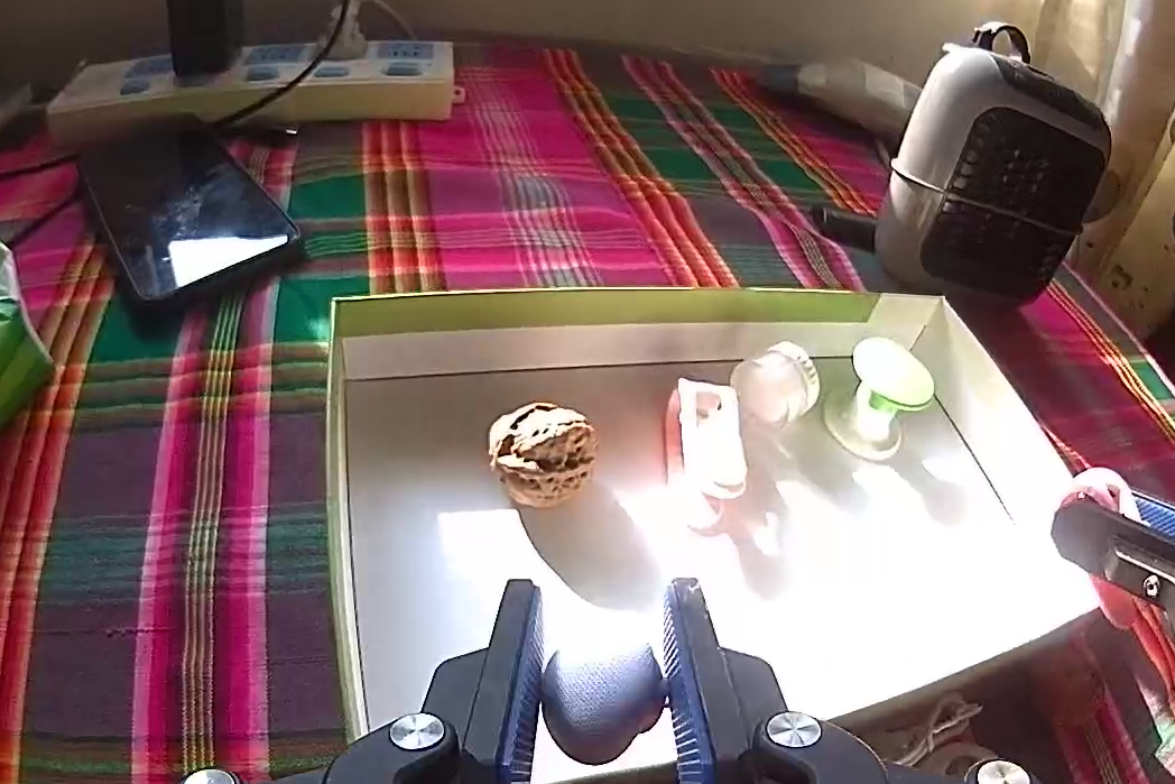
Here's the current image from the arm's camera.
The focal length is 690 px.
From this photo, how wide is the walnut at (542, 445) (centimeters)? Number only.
3.0
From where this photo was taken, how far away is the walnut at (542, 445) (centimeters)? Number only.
18.6
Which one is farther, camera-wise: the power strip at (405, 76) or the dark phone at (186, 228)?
power strip
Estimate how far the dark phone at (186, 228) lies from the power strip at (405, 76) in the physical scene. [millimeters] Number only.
160
